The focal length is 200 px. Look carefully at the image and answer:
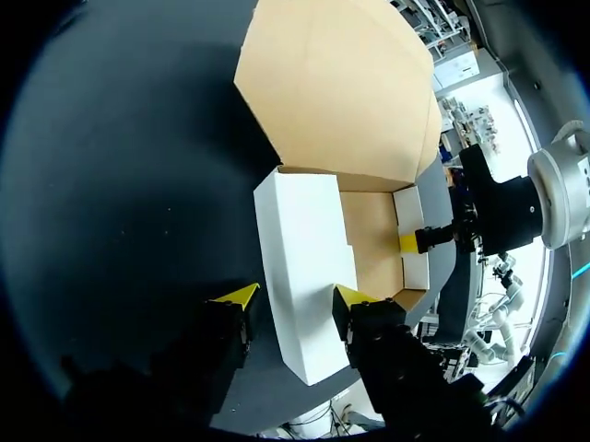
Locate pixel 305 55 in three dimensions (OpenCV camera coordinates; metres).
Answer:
(0.005, -0.089, 0.081)

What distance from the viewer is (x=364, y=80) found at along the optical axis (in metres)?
0.109

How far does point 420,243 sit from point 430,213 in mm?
181

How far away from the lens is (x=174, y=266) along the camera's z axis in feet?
0.323

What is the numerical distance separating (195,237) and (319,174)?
3.43 inches

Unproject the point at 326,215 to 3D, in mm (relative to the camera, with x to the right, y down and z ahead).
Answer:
(18, 0, 119)

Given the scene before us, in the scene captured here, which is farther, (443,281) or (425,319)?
(425,319)

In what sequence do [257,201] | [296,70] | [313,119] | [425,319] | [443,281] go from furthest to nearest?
[425,319] → [443,281] → [257,201] → [313,119] → [296,70]

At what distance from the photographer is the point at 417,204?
0.674 feet

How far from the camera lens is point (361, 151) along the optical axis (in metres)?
0.136

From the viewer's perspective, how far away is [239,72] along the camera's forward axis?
2.75 inches

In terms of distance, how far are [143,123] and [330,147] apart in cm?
13.4

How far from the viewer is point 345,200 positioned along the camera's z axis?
0.596ft

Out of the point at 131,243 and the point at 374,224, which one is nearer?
the point at 131,243

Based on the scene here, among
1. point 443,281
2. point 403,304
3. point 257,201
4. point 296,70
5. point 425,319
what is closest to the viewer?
point 296,70

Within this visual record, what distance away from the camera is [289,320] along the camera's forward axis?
0.345 feet

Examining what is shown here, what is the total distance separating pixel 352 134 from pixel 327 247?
0.079 meters

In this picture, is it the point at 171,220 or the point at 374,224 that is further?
the point at 374,224

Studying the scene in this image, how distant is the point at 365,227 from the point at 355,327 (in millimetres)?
134

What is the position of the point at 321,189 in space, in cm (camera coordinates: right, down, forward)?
(1.5, -1.7, 12.0)

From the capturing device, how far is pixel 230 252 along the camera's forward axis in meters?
0.119

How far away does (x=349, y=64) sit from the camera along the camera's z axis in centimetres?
9.8

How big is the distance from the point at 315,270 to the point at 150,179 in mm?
118
